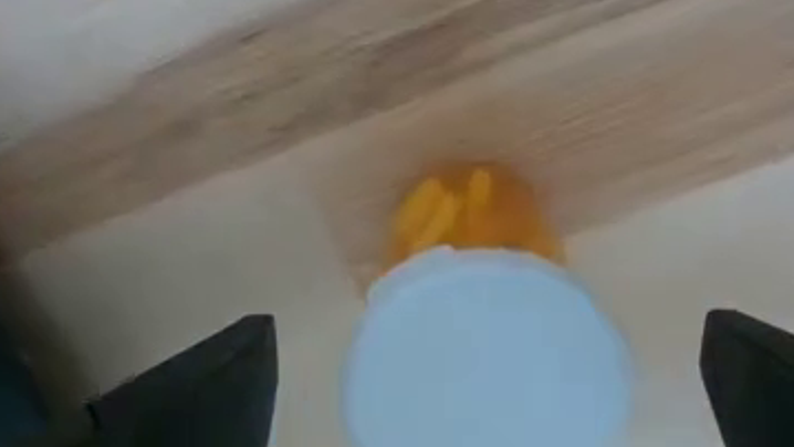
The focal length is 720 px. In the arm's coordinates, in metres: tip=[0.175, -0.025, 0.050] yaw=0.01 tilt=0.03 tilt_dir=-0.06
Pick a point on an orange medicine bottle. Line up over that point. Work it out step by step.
Orange medicine bottle: at (483, 379)
Spot straight below the gripper: (491, 346)
Error right in the image ≈ -0.002 m
Error up in the image ≈ 0.001 m
Image right, in the arm's axes = (cos(yaw), sin(yaw)) = (cos(0.01), sin(0.01)) = (1.000, 0.010)
Image up, in the arm's axes = (-sin(yaw), cos(yaw)) = (-0.010, 1.000)
Move = error right * image right + error up * image up = -0.002 * (1.000, 0.010) + 0.001 * (-0.010, 1.000) = (-0.002, 0.001) m
Goal = tip + move = (0.175, -0.025) + (-0.002, 0.001) = (0.173, -0.024) m
Distance to move = sqrt((-0.002)^2 + 0.001^2) = 0.002 m
Lined up before moving (within 0.02 m)? 0.002 < 0.02, so yes
